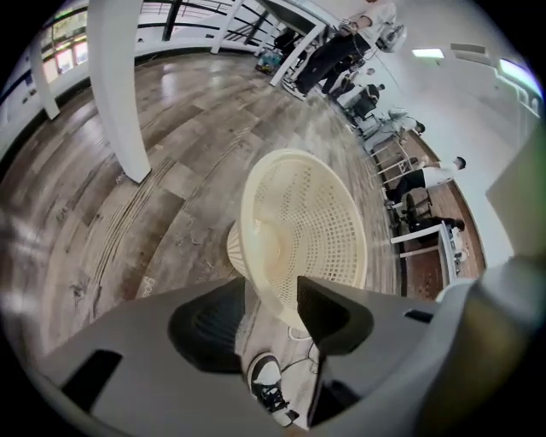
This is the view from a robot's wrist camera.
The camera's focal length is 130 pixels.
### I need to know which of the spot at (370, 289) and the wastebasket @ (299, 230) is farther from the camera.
spot at (370, 289)

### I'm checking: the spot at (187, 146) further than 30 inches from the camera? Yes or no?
No.

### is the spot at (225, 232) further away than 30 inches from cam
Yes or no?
No.

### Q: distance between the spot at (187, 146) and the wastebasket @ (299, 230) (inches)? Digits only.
16.8

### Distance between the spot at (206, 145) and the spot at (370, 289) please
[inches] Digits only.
50.1

